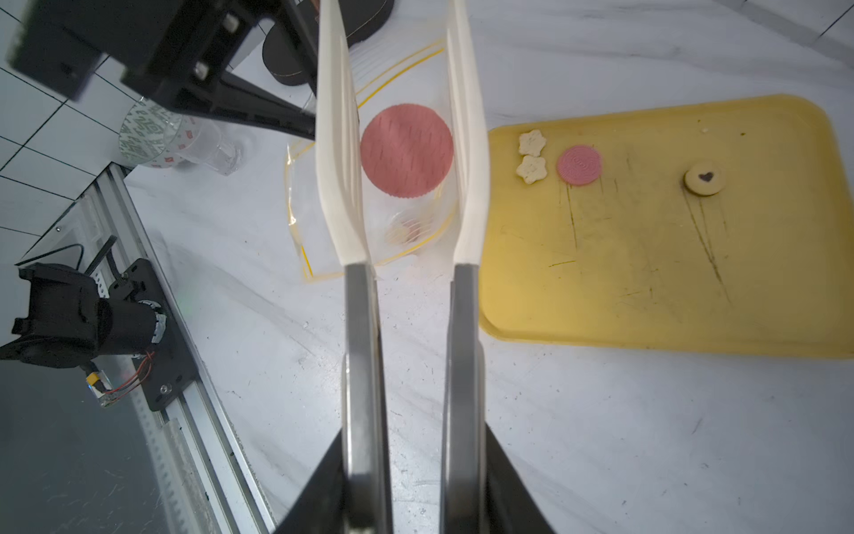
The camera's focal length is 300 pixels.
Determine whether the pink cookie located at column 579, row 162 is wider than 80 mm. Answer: no
